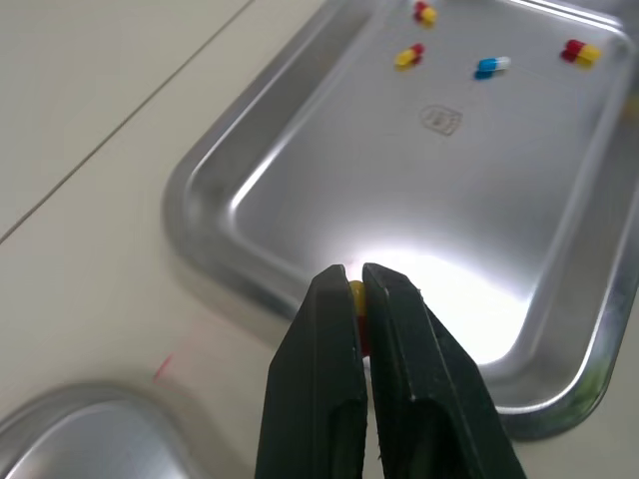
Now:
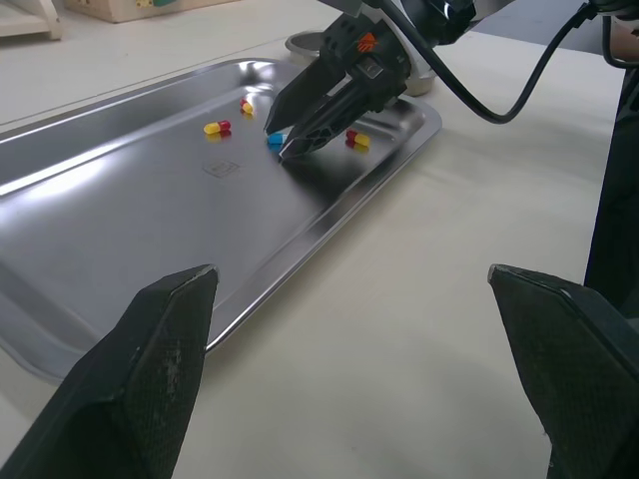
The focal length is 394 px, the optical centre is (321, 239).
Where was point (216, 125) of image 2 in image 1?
[409, 52]
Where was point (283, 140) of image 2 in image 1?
[496, 66]
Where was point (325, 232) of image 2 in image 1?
[634, 219]
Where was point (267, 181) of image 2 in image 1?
[496, 129]
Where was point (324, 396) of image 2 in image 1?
out of view
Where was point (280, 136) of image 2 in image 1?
[493, 61]
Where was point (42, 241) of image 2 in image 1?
[305, 238]
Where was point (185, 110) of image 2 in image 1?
[357, 29]
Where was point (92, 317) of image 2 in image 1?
hidden
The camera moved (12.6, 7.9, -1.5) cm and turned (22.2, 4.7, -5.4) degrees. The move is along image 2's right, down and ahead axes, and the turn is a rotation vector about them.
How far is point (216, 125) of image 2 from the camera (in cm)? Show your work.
In image 1: (409, 52)
Lens distortion: small
Without the rotation = (409, 52) rotated by (-22.2, -4.7, 5.4) degrees = (377, 225)
Disparity in x = 377 - 216 = 161 px
Pixels from centre = 377 - 321 = 56 px
Depth = (focal length × move right - pixels from centre × move ahead) / disparity = (394 × 12.6 - 56 × (-1.5)) / 161 = (4964.4 - (-84)) / 161 = 5048.4 / 161 = 31.4 cm
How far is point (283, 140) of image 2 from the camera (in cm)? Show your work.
In image 1: (496, 66)
Lens distortion: small
Without the rotation = (496, 66) rotated by (-22.2, -4.7, 5.4) degrees = (454, 245)
Disparity in x = 454 - 283 = 171 px
Pixels from centre = 454 - 321 = 133 px
Depth = (focal length × move right - pixels from centre × move ahead) / disparity = (394 × 12.6 - 133 × (-1.5)) / 171 = (4964.4 - (-199.5)) / 171 = 5163.9 / 171 = 30.2 cm
